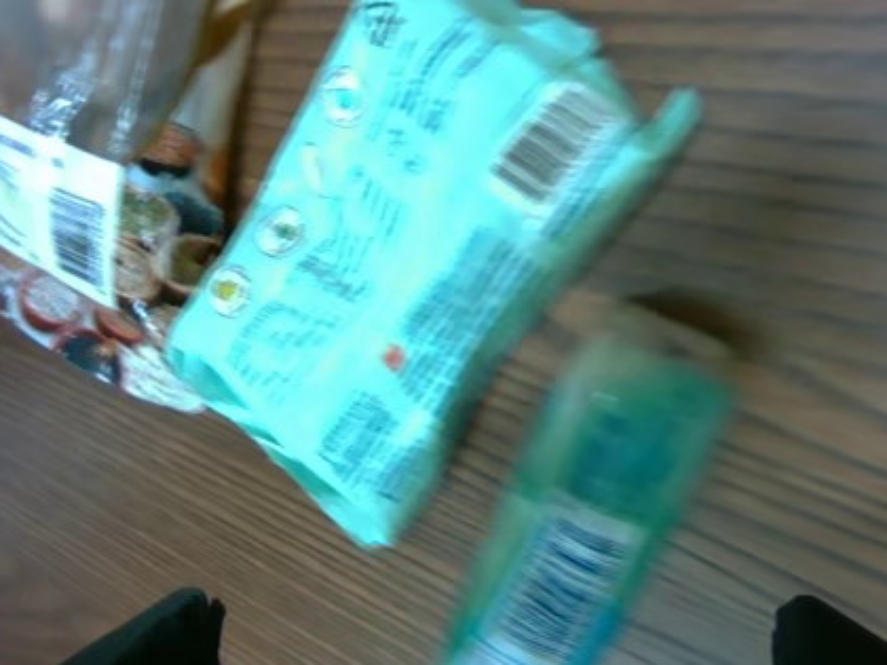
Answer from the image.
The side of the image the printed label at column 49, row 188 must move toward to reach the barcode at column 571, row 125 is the right.
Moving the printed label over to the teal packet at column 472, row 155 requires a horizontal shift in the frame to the right.
